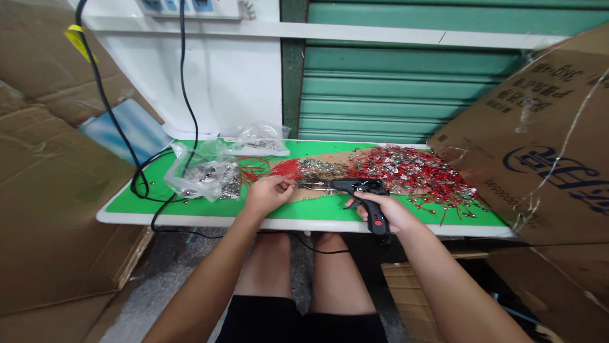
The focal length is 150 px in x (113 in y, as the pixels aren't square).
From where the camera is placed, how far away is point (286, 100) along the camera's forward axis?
46.1 cm

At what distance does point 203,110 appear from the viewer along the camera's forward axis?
0.49 meters

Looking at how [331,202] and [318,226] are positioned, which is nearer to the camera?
[318,226]

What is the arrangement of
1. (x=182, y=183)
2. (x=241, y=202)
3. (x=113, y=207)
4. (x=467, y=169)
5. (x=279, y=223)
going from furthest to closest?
(x=113, y=207)
(x=467, y=169)
(x=241, y=202)
(x=279, y=223)
(x=182, y=183)

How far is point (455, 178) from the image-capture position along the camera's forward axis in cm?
47.6

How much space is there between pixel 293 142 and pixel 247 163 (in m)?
0.19

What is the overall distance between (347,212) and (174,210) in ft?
1.32

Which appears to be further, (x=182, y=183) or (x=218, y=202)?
(x=218, y=202)

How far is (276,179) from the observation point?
34.9cm

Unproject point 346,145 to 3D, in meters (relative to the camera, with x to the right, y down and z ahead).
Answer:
(0.148, -0.124, 0.568)

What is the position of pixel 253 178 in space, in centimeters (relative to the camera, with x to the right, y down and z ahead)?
(-14.2, 2.5, 42.1)

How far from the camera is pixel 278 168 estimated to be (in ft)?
1.45

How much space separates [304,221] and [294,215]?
0.03m

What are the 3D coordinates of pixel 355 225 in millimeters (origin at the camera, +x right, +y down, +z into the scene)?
(111, 158, 349)

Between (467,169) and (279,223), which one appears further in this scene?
(467,169)

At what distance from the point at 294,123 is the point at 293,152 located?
13.5 cm

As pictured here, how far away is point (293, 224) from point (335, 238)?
0.774ft

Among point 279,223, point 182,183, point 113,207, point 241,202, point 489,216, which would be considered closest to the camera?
point 182,183

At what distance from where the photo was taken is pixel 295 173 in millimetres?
436

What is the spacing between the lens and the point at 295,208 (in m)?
0.36

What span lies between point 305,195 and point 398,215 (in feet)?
0.63

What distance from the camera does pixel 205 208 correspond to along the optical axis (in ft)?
1.14

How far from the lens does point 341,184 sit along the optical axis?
36.0 centimetres
